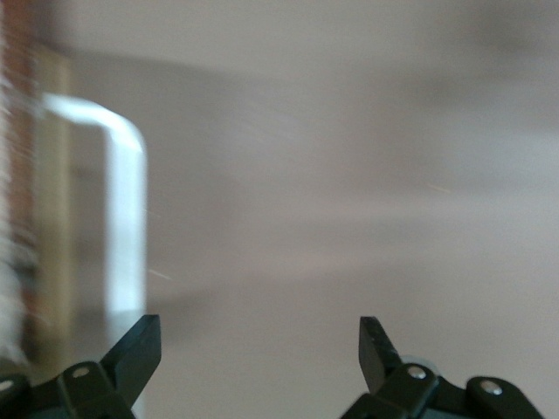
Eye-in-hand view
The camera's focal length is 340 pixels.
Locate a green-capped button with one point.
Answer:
Not in this picture.
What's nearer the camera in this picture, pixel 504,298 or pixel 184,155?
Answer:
Pixel 184,155.
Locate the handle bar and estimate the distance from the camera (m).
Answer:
123,200, 0.29 metres
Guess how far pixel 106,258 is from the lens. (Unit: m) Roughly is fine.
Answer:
0.29 metres.
